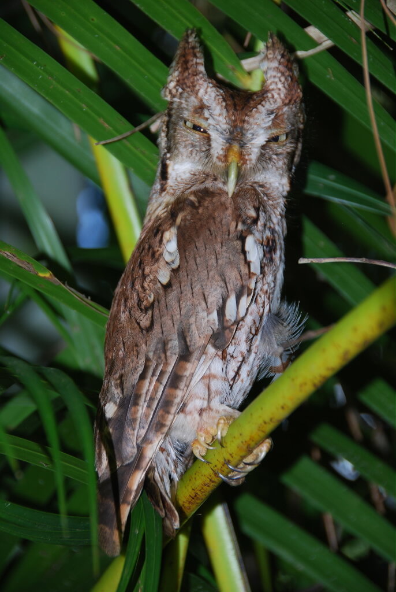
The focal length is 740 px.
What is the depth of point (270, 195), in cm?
32.4
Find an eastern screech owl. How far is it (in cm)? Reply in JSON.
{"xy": [198, 282], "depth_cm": 28.9}
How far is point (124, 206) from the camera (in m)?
0.32
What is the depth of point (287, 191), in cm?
32.6
